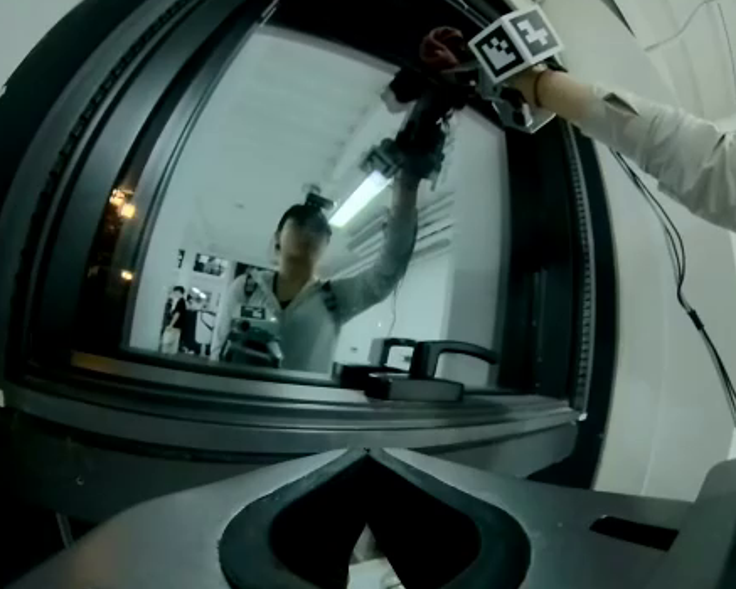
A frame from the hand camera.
Of the spot at (465, 313) and the spot at (534, 349), the camera is closer to the spot at (534, 349).
The direct distance between the spot at (462, 271) and the spot at (534, 349) works out to 324 millimeters.
The camera sees the spot at (548, 357) at a depth of 415 millimeters.
